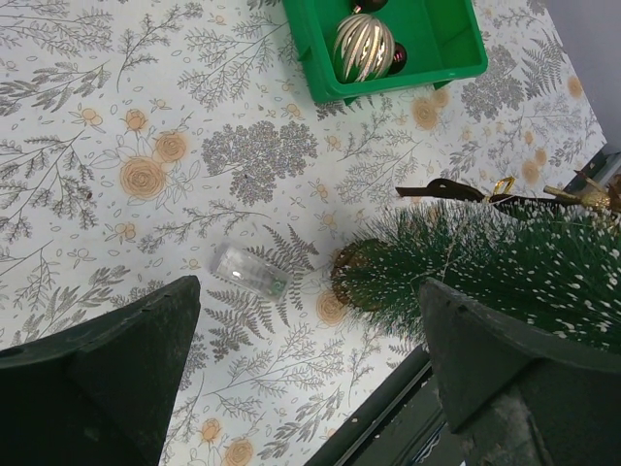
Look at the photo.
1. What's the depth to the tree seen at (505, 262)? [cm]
19.8 cm or so.
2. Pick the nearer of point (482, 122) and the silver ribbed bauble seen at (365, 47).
The silver ribbed bauble seen at (365, 47) sits closer.
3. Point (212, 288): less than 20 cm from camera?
No
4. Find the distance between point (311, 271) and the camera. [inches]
16.5 in, roughly.
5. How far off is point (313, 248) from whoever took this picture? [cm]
Estimated at 42.3 cm.
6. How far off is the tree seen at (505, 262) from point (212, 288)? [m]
approx 0.268 m
